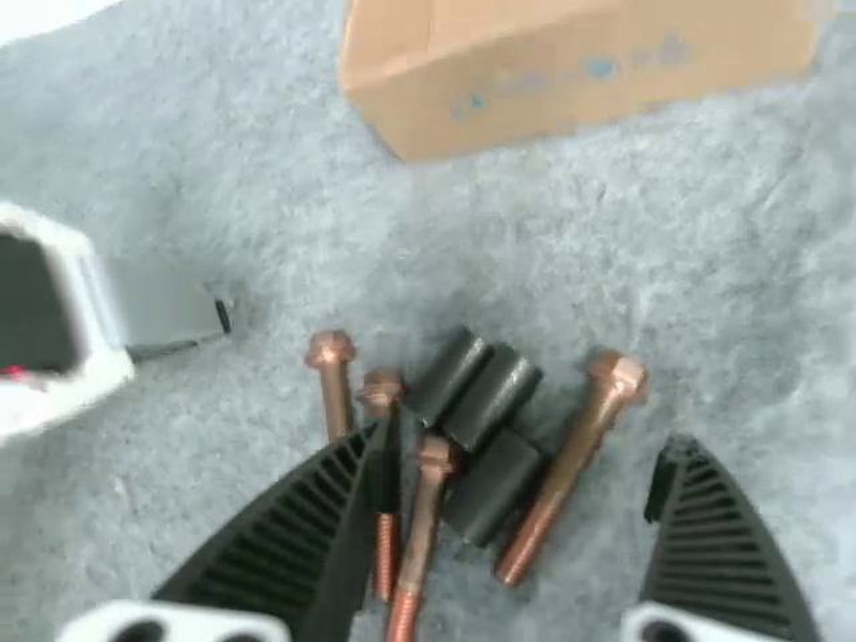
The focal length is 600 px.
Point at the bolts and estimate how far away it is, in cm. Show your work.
Location: (570, 447)
Edges: (531, 562), (625, 356)
Apparent span = √((625 - 531)² + (562 - 356)²) = 226 px
Physical span ≈ 6.5 cm
Distance from the camera = focal length · physical span / apparent span = 600 · 6.5 / 226 = 17.3 cm
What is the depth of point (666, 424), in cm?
17.0
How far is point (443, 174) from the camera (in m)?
0.248
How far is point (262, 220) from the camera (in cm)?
29.7
